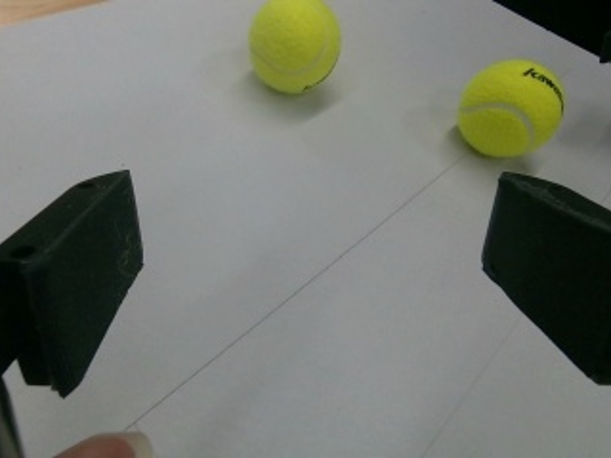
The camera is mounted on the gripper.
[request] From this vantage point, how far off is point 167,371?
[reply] 7.0 inches.
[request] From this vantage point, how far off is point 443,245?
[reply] 10.1 inches.
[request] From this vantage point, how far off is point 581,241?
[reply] 3.0 inches.
